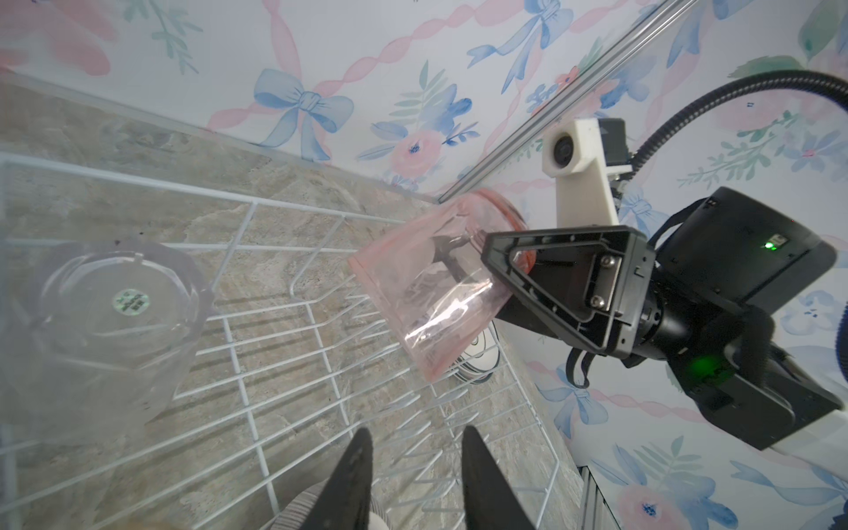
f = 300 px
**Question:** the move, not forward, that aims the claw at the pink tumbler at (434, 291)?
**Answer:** Right 0.4 inches and up 0.4 inches

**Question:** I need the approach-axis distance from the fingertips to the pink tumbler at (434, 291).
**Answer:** Around 2.9 inches

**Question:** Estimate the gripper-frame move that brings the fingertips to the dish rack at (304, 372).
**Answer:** Left 4.4 inches, down 5.4 inches and forward 6.7 inches

